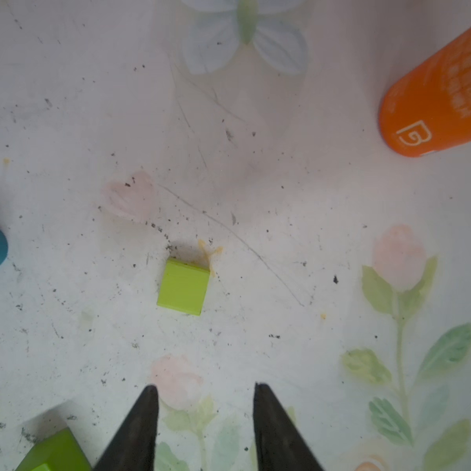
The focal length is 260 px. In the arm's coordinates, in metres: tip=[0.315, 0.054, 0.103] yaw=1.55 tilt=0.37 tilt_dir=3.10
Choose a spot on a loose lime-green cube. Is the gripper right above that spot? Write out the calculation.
Loose lime-green cube: at (183, 287)
Going straight down, the gripper lands at: (201, 310)
Error right in the image ≈ -0.012 m
Error up in the image ≈ 0.019 m
Image right, in the arm's axes = (cos(yaw), sin(yaw)) = (cos(1.55), sin(1.55)) = (0.021, 1.000)
Image up, in the arm's axes = (-sin(yaw), cos(yaw)) = (-1.000, 0.021)
Move = error right × image right + error up × image up = -0.012 × (0.021, 1.000) + 0.019 × (-1.000, 0.021) = (-0.019, -0.012) m
Target = tip + move = (0.315, 0.054) + (-0.019, -0.012) = (0.296, 0.042) m
Length of the move = √((-0.019)² + (-0.012)²) = 0.022 m
Lined up (within 0.02 m)? 0.022 ≥ 0.02, so no
